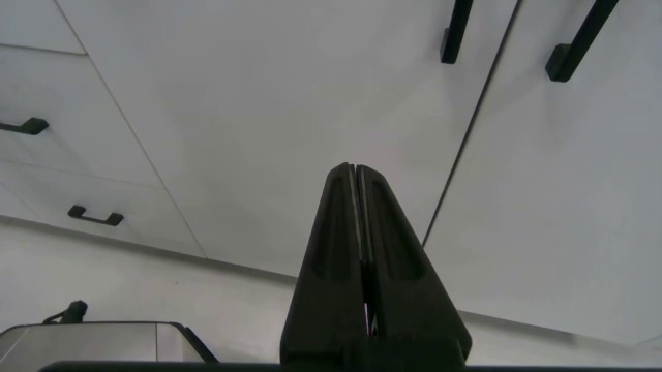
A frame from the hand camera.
**What's the depth of the surface at <417, 98> in this frame in millimeters? A rough figure will do.**
297 mm.

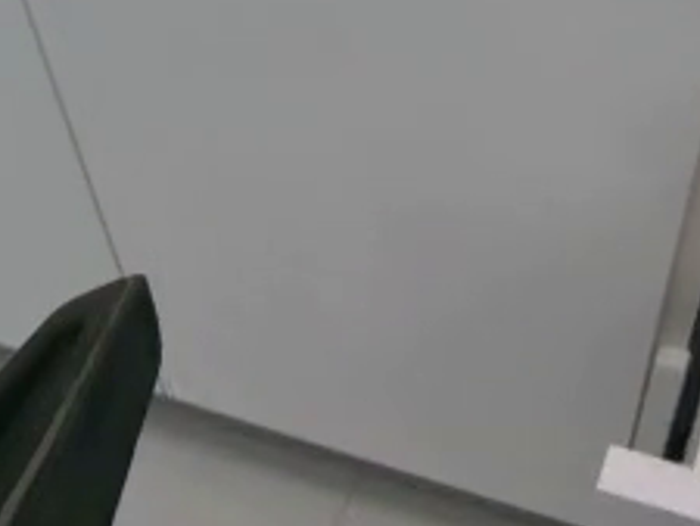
**What's the depth of the surface at <294, 63> in this frame in millimeters? A rough figure will do.**
531 mm.

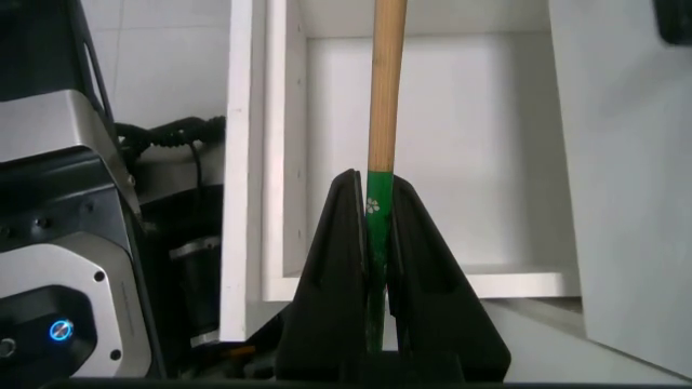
**What's the depth of the surface at <544, 192> in this frame in millimeters? A rough figure will do.**
382 mm.

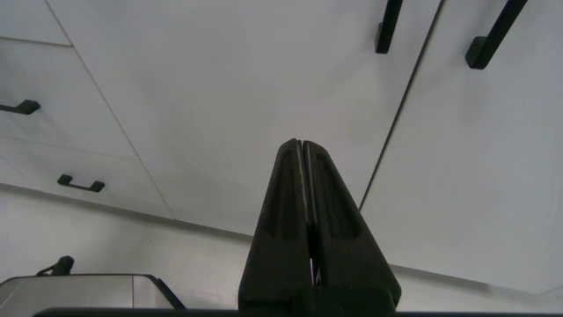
**What's the depth of the surface at <101, 211> in this frame in millimeters? A rough figure will do.**
763 mm.

